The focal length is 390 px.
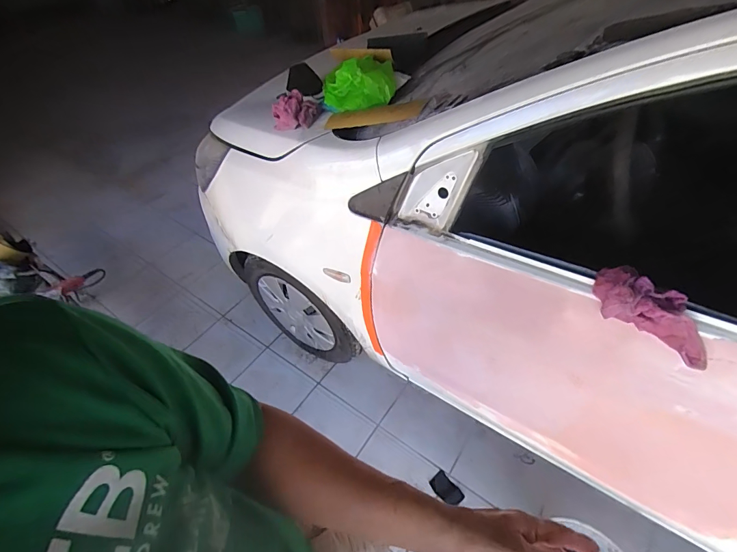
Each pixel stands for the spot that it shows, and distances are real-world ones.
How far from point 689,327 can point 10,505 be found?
79.4 cm

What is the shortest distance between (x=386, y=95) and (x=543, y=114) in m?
0.507

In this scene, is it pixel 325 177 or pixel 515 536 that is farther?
pixel 325 177

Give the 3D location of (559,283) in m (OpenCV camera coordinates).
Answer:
(0.355, 0.015, 0.726)

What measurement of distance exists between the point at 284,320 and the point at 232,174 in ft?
2.191

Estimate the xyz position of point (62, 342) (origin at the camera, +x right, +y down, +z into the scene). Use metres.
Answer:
(-0.156, 0.034, 0.199)

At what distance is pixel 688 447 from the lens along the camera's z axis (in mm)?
731

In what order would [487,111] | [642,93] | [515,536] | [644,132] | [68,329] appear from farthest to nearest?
[644,132] > [487,111] > [642,93] > [515,536] > [68,329]

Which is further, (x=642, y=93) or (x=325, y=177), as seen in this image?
(x=325, y=177)

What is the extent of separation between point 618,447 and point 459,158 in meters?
0.721

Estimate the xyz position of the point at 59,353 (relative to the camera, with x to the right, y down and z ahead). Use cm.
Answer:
(-15.4, 3.9, 19.5)

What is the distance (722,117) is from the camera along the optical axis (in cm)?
145.1

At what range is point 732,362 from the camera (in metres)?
0.614

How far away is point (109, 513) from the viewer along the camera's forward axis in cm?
19.4

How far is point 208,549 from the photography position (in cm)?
23.5

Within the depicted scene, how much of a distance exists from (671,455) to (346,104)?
1103mm

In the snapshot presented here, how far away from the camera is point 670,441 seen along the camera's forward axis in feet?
2.451

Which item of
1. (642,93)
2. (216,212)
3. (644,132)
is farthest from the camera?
(216,212)

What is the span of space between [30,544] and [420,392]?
1454 mm

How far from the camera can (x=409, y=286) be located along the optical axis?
38.23 inches

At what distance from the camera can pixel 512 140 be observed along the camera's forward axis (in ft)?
2.225

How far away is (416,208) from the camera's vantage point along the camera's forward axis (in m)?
0.869

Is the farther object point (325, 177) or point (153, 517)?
point (325, 177)
